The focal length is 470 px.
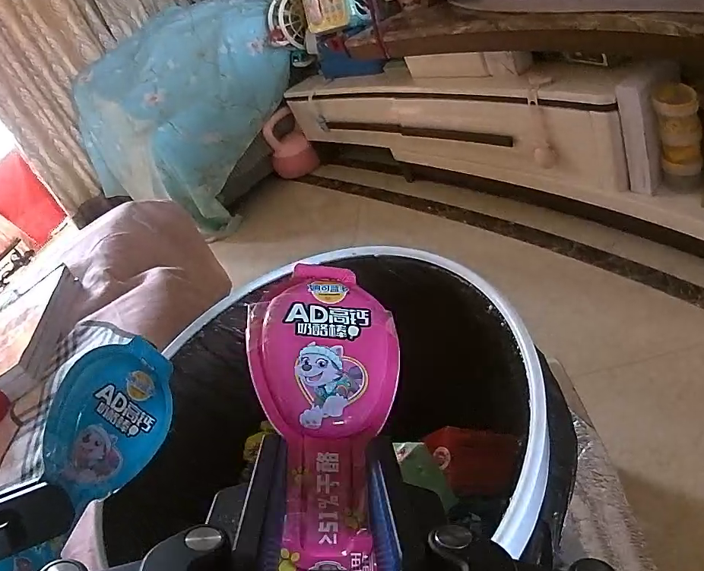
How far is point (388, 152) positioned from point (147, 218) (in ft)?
2.702

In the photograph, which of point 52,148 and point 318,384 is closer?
point 318,384

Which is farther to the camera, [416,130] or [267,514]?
[416,130]

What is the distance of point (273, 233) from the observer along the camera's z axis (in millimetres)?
1303

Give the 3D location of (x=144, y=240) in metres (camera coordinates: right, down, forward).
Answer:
(-0.239, -0.056, 0.505)

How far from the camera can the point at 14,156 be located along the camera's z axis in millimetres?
2415

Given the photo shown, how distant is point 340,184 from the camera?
135.0 centimetres

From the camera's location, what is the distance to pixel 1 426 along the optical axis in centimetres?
29.9

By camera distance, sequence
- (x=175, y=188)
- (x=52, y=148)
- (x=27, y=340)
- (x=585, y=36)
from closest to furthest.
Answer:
(x=27, y=340) < (x=585, y=36) < (x=175, y=188) < (x=52, y=148)

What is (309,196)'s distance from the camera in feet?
4.519

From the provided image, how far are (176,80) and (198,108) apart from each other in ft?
0.546

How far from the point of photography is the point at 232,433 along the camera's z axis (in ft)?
0.788

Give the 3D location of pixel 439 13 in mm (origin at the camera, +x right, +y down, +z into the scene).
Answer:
(204, -613, 910)

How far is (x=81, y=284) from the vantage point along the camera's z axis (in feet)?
1.408

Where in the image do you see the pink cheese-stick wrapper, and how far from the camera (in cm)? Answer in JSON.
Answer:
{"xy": [321, 354], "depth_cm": 12.0}

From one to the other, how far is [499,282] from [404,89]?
19.14 inches

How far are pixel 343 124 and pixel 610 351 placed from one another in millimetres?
934

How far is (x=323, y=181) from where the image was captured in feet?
4.619
